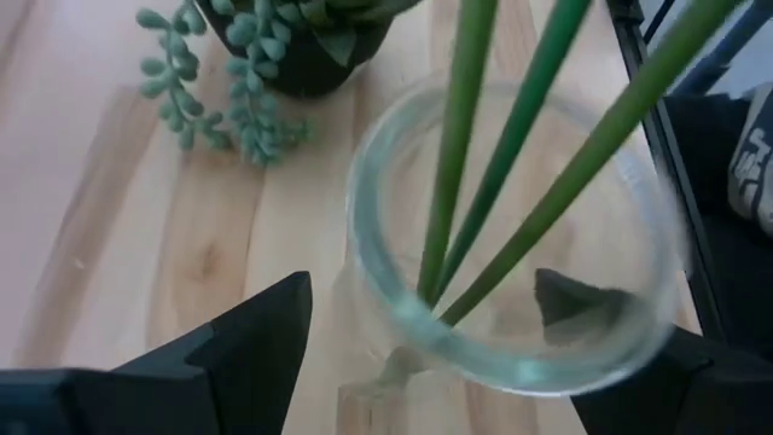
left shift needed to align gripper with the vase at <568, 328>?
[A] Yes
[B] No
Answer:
[B] No
